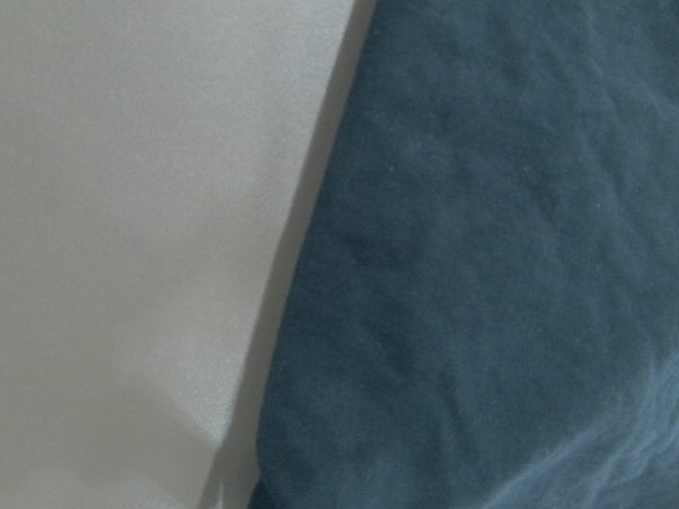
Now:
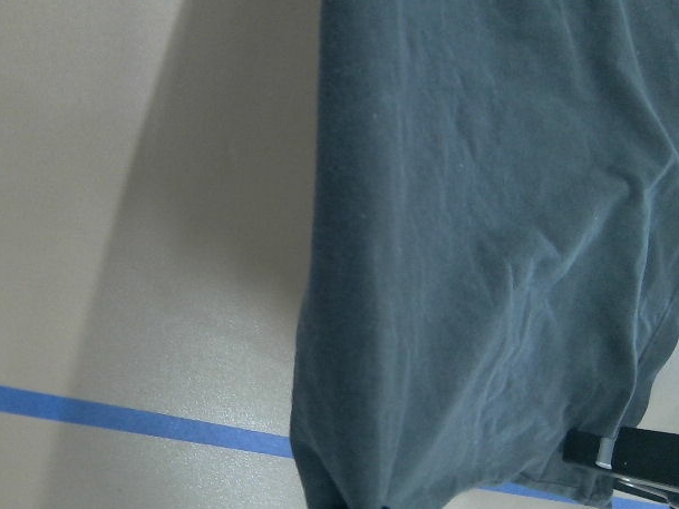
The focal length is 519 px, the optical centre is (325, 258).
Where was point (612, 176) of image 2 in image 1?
out of view
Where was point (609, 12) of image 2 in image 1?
out of view
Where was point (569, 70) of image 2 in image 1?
out of view
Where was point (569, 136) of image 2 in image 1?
out of view
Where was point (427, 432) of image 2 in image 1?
out of view
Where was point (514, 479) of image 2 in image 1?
out of view
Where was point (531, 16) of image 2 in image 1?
out of view
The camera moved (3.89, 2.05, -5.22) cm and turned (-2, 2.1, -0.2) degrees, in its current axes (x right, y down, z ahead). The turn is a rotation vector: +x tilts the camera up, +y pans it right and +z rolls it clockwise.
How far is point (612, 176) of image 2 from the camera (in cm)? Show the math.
In image 1: out of view, so can't triangulate
Estimated depth: about 30.4 cm
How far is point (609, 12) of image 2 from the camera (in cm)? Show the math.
In image 1: out of view, so can't triangulate
Estimated depth: about 28.5 cm
